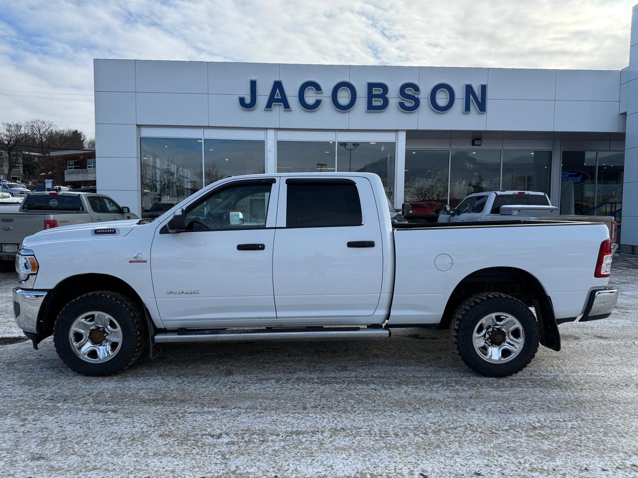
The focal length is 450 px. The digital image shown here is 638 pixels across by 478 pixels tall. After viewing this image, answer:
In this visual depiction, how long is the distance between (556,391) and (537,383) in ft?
0.69

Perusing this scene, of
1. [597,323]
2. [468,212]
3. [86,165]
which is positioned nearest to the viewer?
[597,323]

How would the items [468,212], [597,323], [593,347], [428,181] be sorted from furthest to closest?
1. [428,181]
2. [468,212]
3. [597,323]
4. [593,347]

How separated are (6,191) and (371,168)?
4772 centimetres

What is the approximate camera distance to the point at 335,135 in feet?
50.0

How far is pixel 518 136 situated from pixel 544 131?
1.58m

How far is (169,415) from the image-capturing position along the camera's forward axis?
12.0 ft

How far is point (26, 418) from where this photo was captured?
3584 millimetres

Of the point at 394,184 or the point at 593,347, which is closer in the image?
the point at 593,347

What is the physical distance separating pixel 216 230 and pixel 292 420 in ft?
6.30

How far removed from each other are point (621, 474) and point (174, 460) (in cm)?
285

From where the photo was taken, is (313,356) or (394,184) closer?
(313,356)

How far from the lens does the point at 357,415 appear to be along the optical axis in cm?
367

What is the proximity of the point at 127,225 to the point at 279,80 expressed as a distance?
1098cm

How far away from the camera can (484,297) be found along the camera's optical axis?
4.41 metres

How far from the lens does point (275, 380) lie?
14.4 ft

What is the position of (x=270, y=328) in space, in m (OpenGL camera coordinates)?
(-0.49, -0.90, -4.55)

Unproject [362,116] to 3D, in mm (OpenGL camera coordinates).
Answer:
(1418, 4041, -14906)

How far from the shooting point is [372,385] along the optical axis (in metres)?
4.29

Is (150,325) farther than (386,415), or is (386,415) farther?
(150,325)

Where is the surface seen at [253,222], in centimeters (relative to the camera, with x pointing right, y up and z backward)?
(-65, 16, -449)

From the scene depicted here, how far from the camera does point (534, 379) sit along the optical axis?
175 inches

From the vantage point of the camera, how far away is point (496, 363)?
4.40 metres
